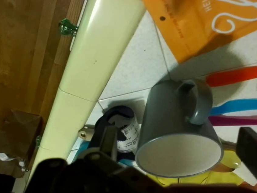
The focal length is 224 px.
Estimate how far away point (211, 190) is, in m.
0.093
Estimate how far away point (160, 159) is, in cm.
26.2
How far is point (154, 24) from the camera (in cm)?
23.8
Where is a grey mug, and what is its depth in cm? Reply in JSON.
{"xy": [162, 119], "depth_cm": 24.0}
